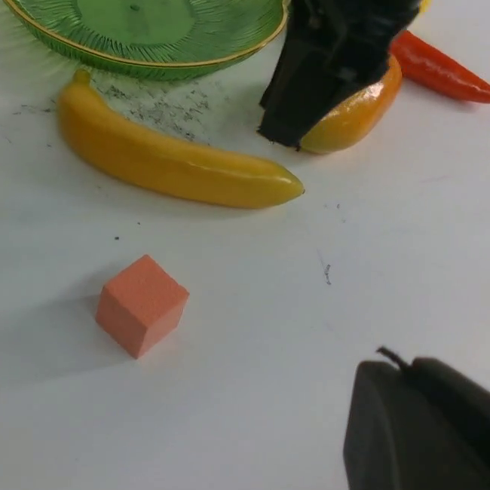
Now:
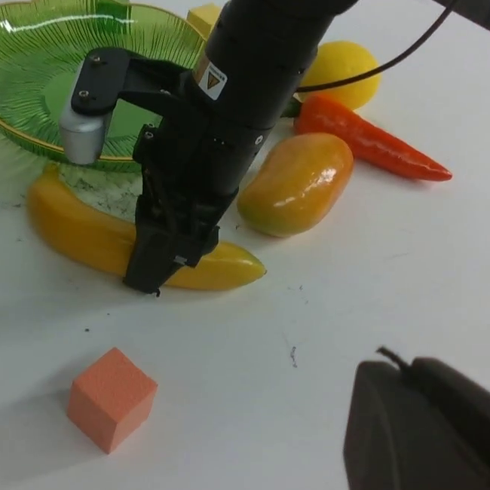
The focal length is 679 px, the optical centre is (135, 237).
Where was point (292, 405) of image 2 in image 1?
[323, 323]
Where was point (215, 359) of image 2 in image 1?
[246, 274]
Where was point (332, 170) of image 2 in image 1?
[379, 85]
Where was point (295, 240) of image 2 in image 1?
[334, 158]
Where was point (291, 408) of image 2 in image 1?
[322, 325]
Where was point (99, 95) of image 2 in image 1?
moved
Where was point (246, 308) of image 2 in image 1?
[280, 225]
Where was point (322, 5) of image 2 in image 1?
moved
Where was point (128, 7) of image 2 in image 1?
out of view
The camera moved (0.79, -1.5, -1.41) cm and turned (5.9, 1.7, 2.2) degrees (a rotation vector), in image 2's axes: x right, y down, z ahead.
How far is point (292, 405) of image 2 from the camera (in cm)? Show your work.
In image 1: (323, 323)
Lens distortion: small
Corrected for the turn = (323, 323) rotated by (-5.9, -1.7, -2.2) degrees = (309, 387)
Disparity in y = 387 − 405 = -18 px
Pixels from centre = 387 − 237 = 150 px
Depth = (focal length × move down − pixels from centre × move ahead) / disparity = (679 × (-1.5) − 150 × (-1.41)) / (-18) = (-1018.5 − (-211.5)) / (-18) = -807 / (-18) = 44.8 cm
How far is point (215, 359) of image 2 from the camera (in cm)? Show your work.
In image 1: (246, 274)
Lens distortion: small
Corrected for the turn = (246, 274) rotated by (-5.9, -1.7, -2.2) degrees = (229, 340)
Disparity in y = 340 − 359 = -19 px
Pixels from centre = 340 − 237 = 103 px
Depth = (focal length × move down − pixels from centre × move ahead) / disparity = (679 × (-1.5) − 103 × (-1.41)) / (-19) = (-1018.5 − (-145.23)) / (-19) = -873.27 / (-19) = 46.0 cm
